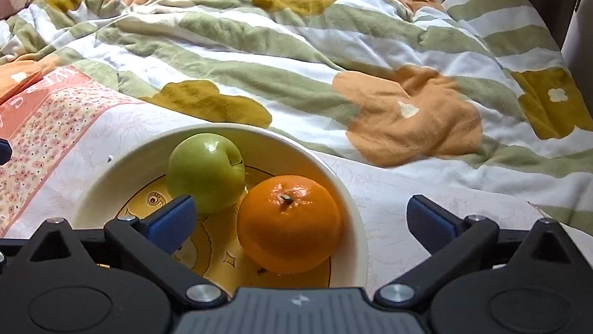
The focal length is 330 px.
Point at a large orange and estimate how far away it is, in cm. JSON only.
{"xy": [288, 215], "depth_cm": 17.4}
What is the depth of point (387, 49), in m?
0.662
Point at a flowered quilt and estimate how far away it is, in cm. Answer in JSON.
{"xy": [420, 74], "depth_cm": 63.0}
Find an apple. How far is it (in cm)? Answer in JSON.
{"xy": [204, 168], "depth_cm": 20.0}
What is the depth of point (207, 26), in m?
0.757
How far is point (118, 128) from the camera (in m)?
0.297
